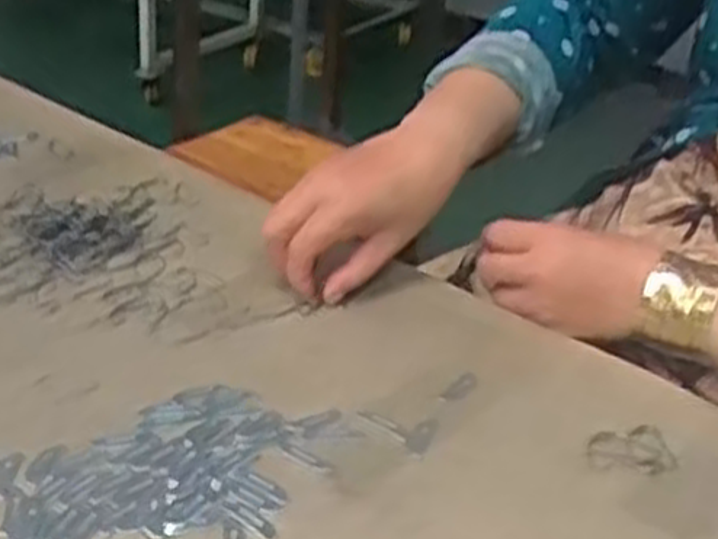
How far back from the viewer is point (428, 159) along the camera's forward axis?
2.318 ft

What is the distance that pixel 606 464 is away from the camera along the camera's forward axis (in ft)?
2.045

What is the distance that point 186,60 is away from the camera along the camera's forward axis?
66.16 inches

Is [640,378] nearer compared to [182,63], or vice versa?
[640,378]

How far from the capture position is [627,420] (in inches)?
25.53

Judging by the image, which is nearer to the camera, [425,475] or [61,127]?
[425,475]

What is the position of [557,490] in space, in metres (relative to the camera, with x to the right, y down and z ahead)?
(0.104, 0.117, 0.601)

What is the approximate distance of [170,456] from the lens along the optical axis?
0.581 metres

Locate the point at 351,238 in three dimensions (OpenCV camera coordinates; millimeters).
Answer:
(-6, -19, 734)

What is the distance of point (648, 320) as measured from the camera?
709mm

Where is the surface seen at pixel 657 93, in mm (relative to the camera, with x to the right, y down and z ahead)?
(204, -120, 819)

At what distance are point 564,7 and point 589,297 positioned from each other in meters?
0.240

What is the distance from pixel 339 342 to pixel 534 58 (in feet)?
0.827

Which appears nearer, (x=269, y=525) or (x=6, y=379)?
(x=269, y=525)

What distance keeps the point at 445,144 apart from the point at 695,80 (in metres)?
0.194

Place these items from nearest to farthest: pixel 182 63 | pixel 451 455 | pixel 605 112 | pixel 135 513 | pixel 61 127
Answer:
pixel 135 513 → pixel 451 455 → pixel 605 112 → pixel 61 127 → pixel 182 63

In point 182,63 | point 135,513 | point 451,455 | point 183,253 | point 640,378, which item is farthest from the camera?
point 182,63

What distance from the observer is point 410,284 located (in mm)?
762

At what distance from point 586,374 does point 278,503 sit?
0.223m

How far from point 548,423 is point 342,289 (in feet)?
0.549

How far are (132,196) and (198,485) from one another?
0.331m

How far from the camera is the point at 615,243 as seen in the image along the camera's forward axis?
72.5 centimetres

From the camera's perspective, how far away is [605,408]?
65.6 cm
